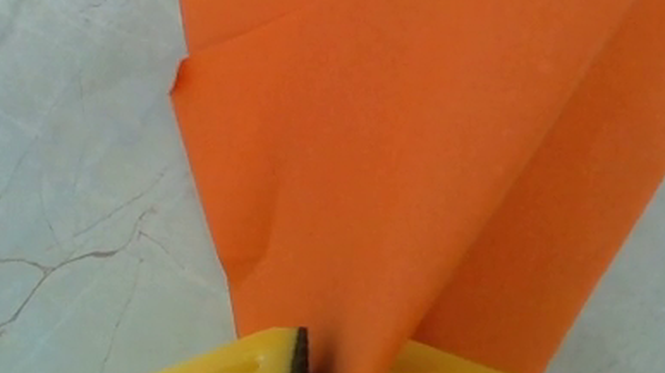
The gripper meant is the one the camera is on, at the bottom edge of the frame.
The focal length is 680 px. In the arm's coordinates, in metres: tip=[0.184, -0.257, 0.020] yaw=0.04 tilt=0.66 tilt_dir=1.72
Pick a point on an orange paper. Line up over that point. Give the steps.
Orange paper: pixel (464, 36)
Where the gripper would land: (326, 355)
Error right in the image: about 0.022 m
Error up in the image: about 0.046 m
Image right, in the arm's axes = (cos(yaw), sin(yaw)) = (cos(0.04), sin(0.04)) = (0.999, 0.040)
Image up, in the arm's axes = (-sin(yaw), cos(yaw)) = (-0.040, 0.999)
Move = error right * image right + error up * image up = 0.022 * (0.999, 0.040) + 0.046 * (-0.040, 0.999) = (0.020, 0.047) m
Target = tip + move = (0.184, -0.257) + (0.020, 0.047) = (0.204, -0.210) m
Distance to move = sqrt(0.020^2 + 0.047^2) = 0.051 m
Lined up to begin with (within 0.02 m)? 0.051 >= 0.02, so no
